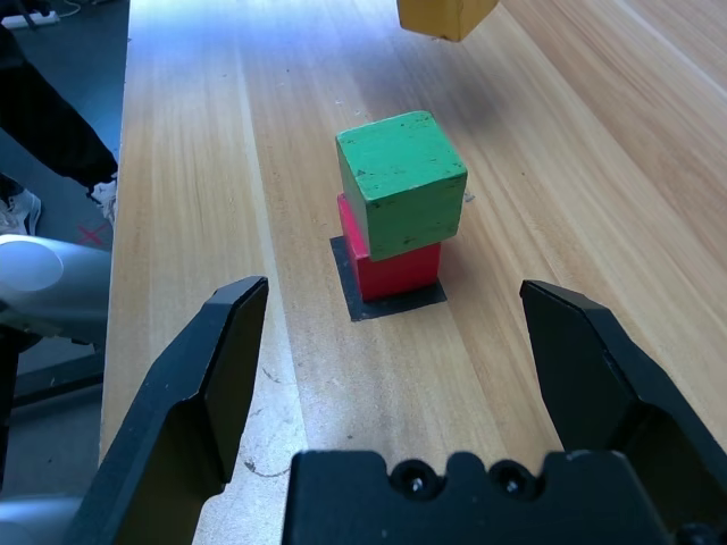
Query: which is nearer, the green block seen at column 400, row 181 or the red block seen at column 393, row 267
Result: green block
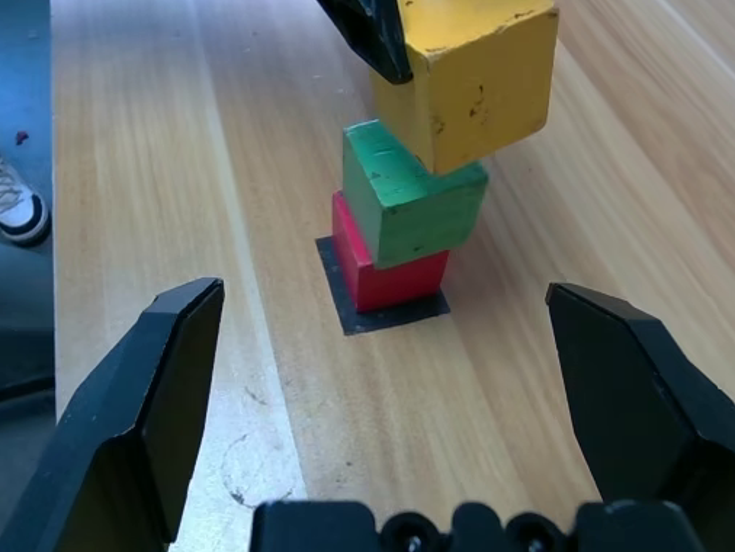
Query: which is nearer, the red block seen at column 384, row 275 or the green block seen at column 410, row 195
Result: green block
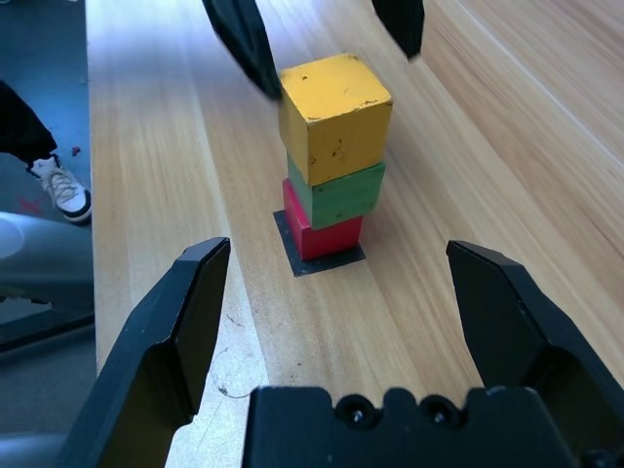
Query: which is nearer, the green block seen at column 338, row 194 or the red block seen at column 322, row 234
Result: green block
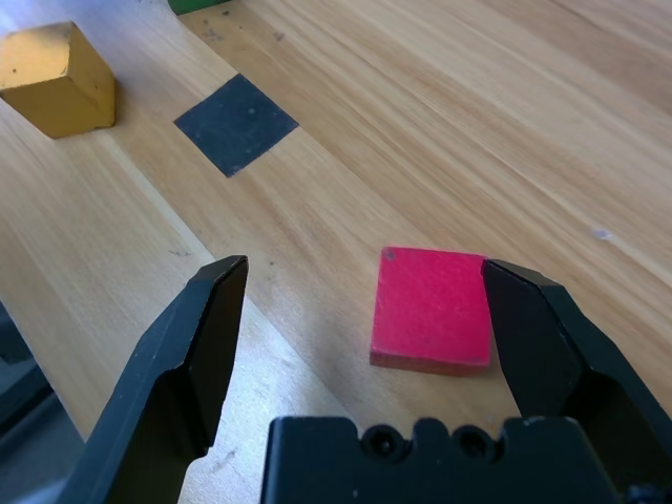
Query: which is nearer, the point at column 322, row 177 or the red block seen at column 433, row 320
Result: red block seen at column 433, row 320
